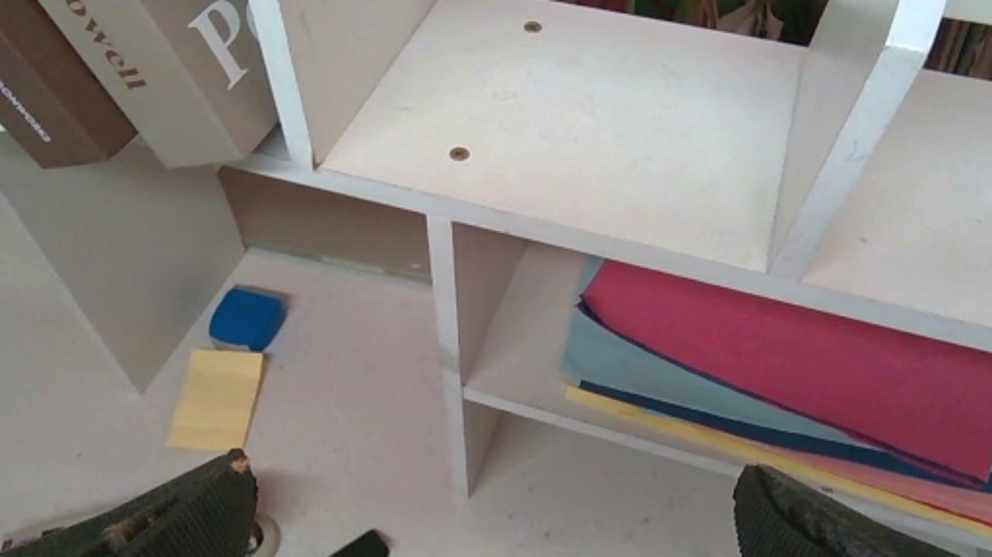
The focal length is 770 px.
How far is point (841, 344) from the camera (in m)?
0.394
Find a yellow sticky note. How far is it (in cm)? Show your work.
Pixel: (222, 379)
Opposite edges: (204, 449), (227, 352)
Apparent span = √((227 − 204)² + (449 − 352)²) = 100 px
Actual span ≈ 7.1 cm
Depth = focal length × actual span / apparent span = 770 × 7.1 / 100 = 54.7 cm
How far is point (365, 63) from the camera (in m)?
0.310
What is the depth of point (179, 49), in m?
0.248
